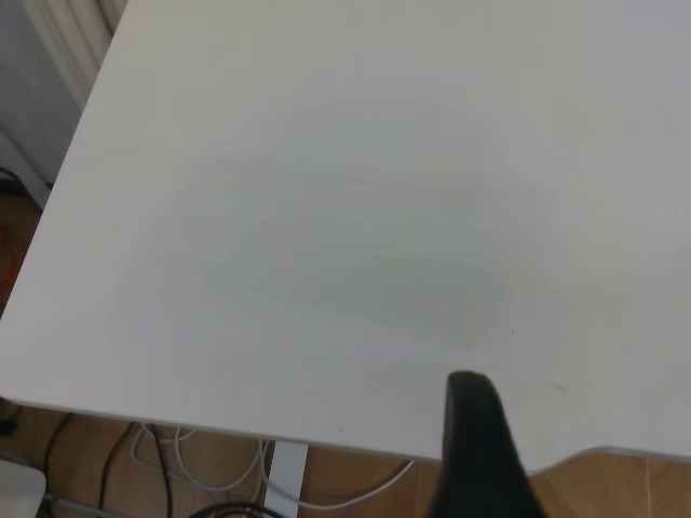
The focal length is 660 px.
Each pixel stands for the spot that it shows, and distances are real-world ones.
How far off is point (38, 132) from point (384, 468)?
975 mm

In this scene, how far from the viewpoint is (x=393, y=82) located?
593mm

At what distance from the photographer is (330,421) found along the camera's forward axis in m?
0.460

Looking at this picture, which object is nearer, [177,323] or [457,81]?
[177,323]

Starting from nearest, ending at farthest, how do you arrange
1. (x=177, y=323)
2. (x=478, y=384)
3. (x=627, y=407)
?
(x=478, y=384), (x=627, y=407), (x=177, y=323)

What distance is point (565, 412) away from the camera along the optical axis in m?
0.458

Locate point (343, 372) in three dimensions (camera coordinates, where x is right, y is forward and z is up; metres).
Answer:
(-0.007, 0.476, -0.077)

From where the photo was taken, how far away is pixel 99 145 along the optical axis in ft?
1.889

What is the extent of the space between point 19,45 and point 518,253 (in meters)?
0.837

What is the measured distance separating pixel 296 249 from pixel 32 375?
212mm

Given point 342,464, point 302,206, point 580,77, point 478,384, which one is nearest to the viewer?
point 478,384

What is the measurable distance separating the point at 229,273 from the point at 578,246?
271 millimetres

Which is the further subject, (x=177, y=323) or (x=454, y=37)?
(x=454, y=37)

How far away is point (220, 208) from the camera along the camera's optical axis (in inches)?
21.35

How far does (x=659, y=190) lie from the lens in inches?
20.98

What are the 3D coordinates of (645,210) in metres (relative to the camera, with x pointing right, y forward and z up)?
(0.230, 0.525, 0.044)

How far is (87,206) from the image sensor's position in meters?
0.548

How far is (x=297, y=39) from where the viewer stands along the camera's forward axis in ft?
2.037

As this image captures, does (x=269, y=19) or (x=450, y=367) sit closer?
(x=450, y=367)

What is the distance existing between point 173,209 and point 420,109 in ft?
0.749

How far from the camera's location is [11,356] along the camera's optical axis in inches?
19.34

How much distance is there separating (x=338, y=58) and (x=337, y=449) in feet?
1.152

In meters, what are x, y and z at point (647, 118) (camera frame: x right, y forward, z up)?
(0.249, 0.565, 0.126)
